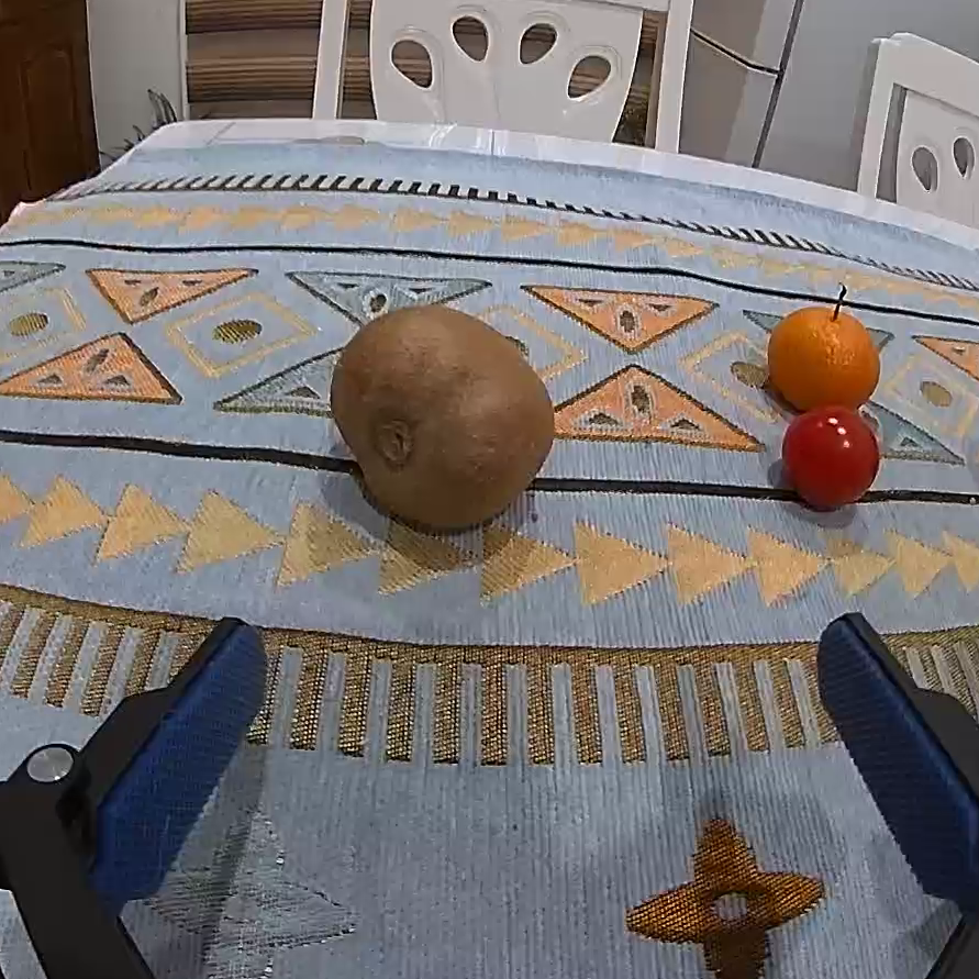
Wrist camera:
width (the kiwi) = 52 millimeters
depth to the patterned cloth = 121 millimeters
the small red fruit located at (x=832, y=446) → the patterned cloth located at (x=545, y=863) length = 147 millimeters
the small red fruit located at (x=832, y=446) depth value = 200 millimeters
